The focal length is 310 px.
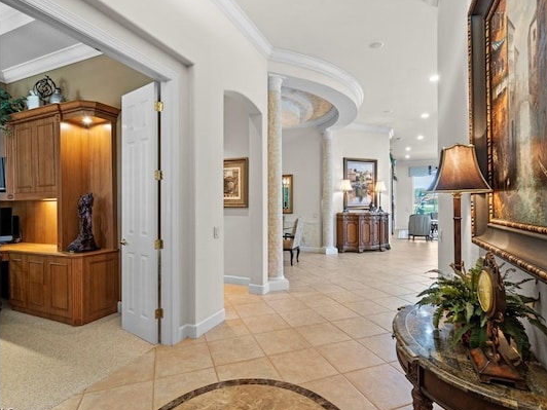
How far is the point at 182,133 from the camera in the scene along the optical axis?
2.92m

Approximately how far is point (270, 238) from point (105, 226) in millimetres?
2228

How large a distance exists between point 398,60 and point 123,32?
13.1 ft

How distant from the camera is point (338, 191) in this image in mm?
8510

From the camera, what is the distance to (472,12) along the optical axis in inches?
66.5

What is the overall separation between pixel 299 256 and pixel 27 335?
18.2 feet

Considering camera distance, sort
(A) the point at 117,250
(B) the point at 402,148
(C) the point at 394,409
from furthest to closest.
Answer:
(B) the point at 402,148, (A) the point at 117,250, (C) the point at 394,409

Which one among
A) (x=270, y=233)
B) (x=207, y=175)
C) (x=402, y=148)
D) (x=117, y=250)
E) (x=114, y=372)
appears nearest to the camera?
(x=114, y=372)

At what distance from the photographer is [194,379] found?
227 cm

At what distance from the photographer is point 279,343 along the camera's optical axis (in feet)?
9.41

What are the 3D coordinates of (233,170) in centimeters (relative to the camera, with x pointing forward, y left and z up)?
(498, 64, 56)

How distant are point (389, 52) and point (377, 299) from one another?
3558mm

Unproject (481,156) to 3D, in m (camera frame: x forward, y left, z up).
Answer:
(1.64, -1.11, 0.26)

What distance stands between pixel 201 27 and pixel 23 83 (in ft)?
10.3

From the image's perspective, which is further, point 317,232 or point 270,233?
point 317,232

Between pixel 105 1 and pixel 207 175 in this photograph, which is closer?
pixel 105 1

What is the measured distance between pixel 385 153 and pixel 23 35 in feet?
27.8

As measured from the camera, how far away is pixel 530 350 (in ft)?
3.56

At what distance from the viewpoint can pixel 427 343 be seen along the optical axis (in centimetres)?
121

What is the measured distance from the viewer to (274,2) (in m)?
3.36

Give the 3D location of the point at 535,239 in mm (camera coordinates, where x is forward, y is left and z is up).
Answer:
(1074, -914, -122)

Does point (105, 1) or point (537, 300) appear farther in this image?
point (105, 1)

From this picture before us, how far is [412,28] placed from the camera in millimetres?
3843
